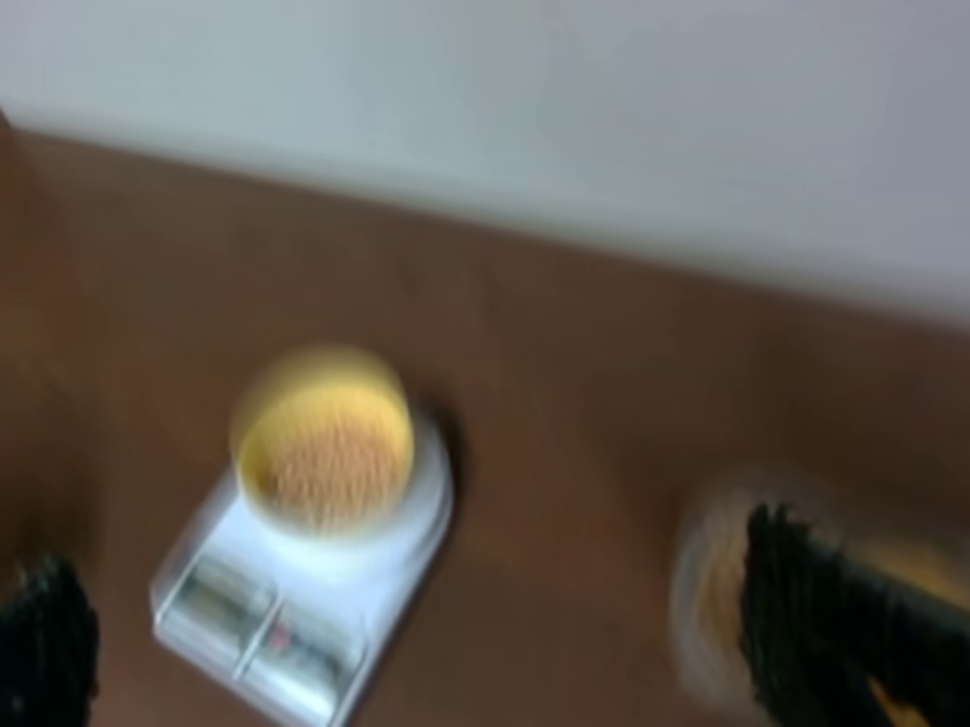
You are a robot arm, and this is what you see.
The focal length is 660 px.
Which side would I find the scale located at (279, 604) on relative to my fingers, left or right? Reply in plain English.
Left.
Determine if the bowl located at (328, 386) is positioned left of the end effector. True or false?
True.
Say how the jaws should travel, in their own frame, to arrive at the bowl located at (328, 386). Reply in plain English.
Move the gripper 47 millimeters left, 139 millimeters down and 343 millimeters forward.
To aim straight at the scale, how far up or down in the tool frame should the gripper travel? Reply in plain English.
Move 257 millimeters down.
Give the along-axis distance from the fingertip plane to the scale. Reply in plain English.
About 256 millimeters along the axis.
